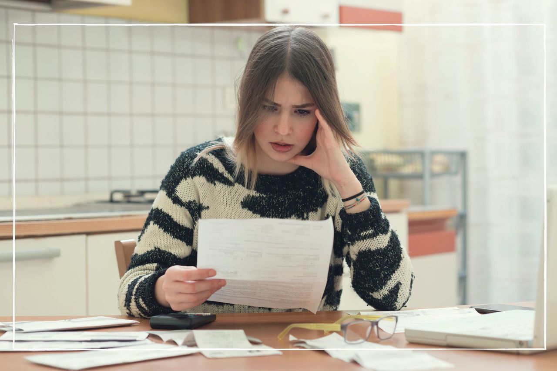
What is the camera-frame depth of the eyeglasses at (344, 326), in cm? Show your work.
Edges: (284, 329), (396, 329)
Real span parallel to the image plane ≈ 23.5 cm
Span in pixels = 396 − 284 = 112 px
Focal length ≈ 1210 px
Distance from the camera = focal length × real span / span in pixels = 1210 × 23.5 / 112 = 253.9 cm
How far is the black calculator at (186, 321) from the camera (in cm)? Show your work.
Edges: (149, 320), (214, 320)
Real span parallel to the image plane ≈ 14.3 cm
Span in pixels = 214 − 149 = 65 px
Distance from the camera = focal length × real span / span in pixels = 1210 × 14.3 / 65 = 266.2 cm
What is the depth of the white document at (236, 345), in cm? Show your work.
Edges: (200, 351), (280, 351)
Real span parallel to the image plane ≈ 16.5 cm
Span in pixels = 280 − 200 = 80 px
Distance from the camera = focal length × real span / span in pixels = 1210 × 16.5 / 80 = 249.6 cm
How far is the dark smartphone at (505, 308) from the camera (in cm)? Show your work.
Edges: (476, 311), (534, 308)
Real span parallel to the image plane ≈ 13.2 cm
Span in pixels = √((534 − 476)² + (311 − 308)²) = 58 px
Distance from the camera = focal length × real span / span in pixels = 1210 × 13.2 / 58 = 275.4 cm
